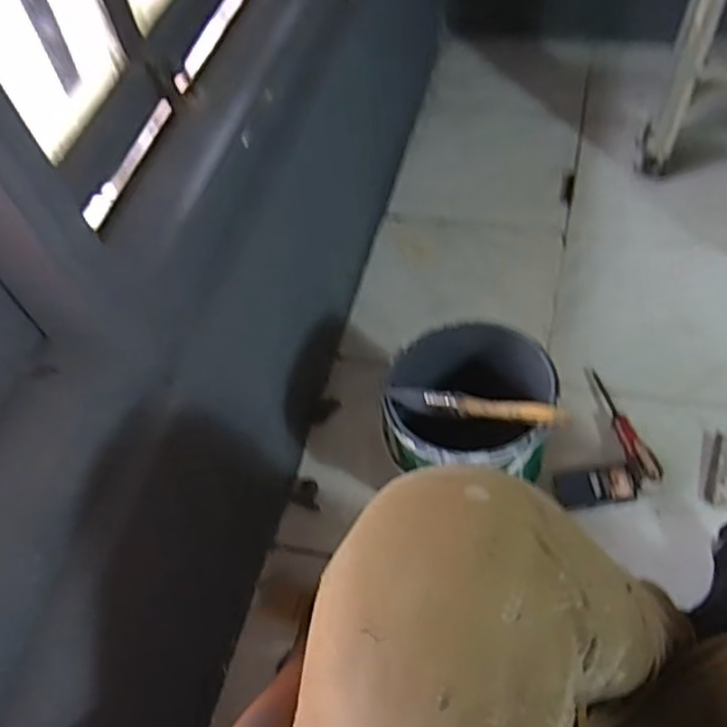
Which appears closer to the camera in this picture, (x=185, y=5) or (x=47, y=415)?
(x=47, y=415)

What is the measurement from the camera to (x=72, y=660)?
50.0 centimetres

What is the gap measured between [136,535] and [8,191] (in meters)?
0.284

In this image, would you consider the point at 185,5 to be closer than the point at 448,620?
No

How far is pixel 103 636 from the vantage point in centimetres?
53.7

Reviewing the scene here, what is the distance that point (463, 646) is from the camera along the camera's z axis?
29.6 centimetres

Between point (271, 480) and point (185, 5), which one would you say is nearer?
point (271, 480)

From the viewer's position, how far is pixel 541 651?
32.2 cm

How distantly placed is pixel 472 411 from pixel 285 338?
0.958 ft

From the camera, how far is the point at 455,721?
0.298 meters

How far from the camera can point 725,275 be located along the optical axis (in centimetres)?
104.0

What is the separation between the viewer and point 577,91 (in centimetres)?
141.9

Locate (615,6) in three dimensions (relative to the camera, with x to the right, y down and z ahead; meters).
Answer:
(0.478, -0.654, 1.349)

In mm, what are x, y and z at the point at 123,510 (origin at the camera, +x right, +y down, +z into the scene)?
(-202, 128, 580)

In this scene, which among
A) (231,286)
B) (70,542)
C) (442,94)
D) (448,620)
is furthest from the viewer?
(442,94)

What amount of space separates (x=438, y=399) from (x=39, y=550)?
37.6cm

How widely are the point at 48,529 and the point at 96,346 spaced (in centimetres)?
15.1

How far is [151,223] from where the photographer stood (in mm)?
659

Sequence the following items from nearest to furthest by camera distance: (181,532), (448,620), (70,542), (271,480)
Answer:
(448,620), (70,542), (181,532), (271,480)

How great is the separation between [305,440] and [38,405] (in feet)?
1.291

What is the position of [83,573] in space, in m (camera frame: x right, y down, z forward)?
(-0.219, 0.169, 0.534)

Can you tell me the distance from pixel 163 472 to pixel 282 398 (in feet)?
0.831

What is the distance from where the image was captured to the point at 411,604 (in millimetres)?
299
